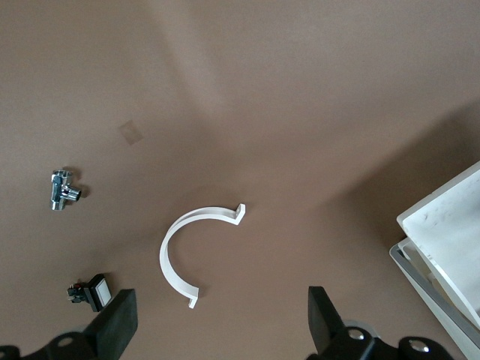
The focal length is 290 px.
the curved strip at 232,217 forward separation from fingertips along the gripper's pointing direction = 0.277m
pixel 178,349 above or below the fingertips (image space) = below
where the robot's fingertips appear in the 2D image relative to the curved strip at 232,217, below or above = below
